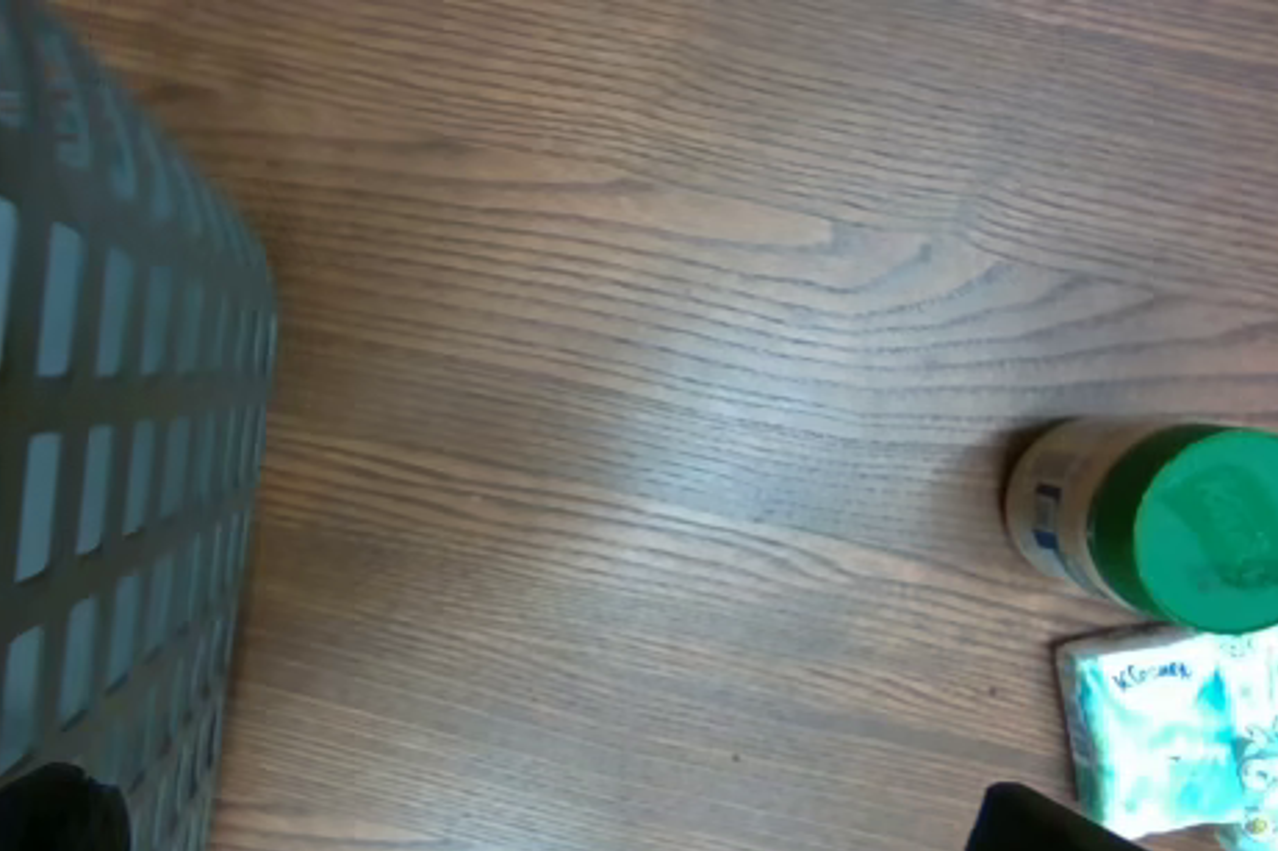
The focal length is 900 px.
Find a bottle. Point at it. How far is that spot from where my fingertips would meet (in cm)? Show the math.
Where the fingertips would meet: pixel (527, 819), depth ≈ 9.5 cm
Bottle: pixel (1182, 514), depth ≈ 27.8 cm
Forward = object depth - fingertip depth = 27.8 - 9.5 = 18.3 cm
Right of the fingertips ≈ 20.2 cm
Down from the fingertips ≈ -3.0 cm
Distance = √(forward² + right² + down²) = √(18.3² + 20.2² + (-3.0)²) = 27.4 cm
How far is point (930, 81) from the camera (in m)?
0.347
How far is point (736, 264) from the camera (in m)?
0.358
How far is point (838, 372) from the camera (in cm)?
36.1
